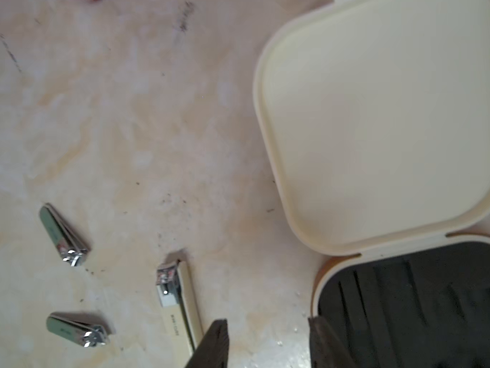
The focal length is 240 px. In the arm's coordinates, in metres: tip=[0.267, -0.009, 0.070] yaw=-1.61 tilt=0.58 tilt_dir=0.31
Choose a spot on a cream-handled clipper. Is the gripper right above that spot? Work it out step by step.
Cream-handled clipper: pixel (181, 320)
Where the gripper would land: (286, 295)
Error right in the picture ≈ -0.068 m
Error up in the picture ≈ -0.017 m
Picture right, in the arm's axes = (cos(yaw), sin(yaw)) = (cos(-1.61), sin(-1.61)) = (-0.039, -0.999)
Picture up, in the arm's axes = (-sin(yaw), cos(yaw)) = (0.999, -0.039)
Move = error right × picture right + error up × picture up = -0.068 × (-0.039, -0.999) + (-0.017) × (0.999, -0.039) = (-0.014, 0.069) m
Goal = tip + move = (0.267, -0.009) + (-0.014, 0.069) = (0.253, 0.060) m
Length of the move = √((-0.014)² + 0.069²) = 0.070 m
Lined up (within 0.02 m)? 0.070 ≥ 0.02, so no
